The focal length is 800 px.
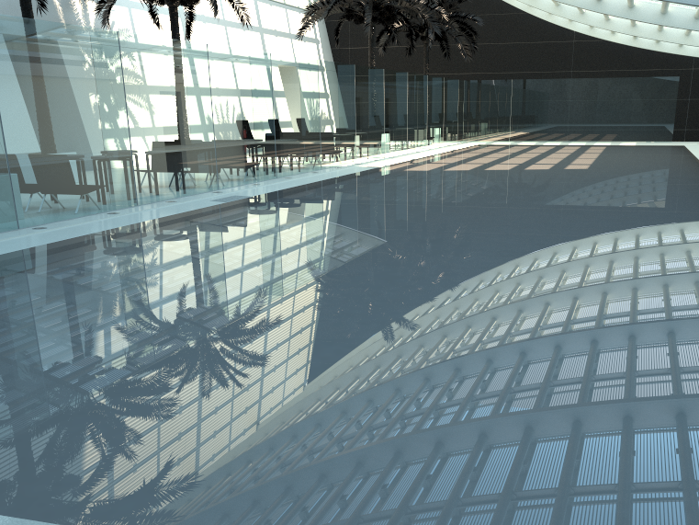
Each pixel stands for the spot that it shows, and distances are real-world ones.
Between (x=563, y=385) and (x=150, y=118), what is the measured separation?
11.1 m

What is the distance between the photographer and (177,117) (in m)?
15.1

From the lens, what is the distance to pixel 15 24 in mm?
11335

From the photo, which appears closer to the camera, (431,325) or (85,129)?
(431,325)

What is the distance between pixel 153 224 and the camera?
11930mm

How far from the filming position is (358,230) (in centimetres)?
1109

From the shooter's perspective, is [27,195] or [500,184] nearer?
[27,195]

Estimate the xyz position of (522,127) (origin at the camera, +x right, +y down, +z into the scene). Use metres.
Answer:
(7.85, -6.01, 37.76)

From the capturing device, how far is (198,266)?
340 inches

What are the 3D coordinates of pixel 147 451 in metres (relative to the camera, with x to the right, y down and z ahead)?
(-0.97, 0.90, 3.80)

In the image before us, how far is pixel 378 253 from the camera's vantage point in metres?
9.26

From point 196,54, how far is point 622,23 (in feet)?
66.8

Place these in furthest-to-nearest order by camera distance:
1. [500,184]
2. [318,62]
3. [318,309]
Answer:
[318,62], [500,184], [318,309]

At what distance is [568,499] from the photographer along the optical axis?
3.19 metres

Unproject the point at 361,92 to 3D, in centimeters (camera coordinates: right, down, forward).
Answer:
(37, -484, 2465)

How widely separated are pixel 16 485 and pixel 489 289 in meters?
4.75

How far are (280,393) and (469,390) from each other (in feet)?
3.60

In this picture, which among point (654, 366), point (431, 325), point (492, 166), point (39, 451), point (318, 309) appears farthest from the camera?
point (492, 166)

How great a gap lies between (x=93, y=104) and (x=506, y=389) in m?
10.00

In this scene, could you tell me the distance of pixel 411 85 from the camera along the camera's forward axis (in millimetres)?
29857

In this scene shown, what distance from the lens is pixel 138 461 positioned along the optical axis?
369 centimetres

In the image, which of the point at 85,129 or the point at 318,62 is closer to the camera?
the point at 85,129

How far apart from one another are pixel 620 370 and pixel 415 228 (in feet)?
21.2
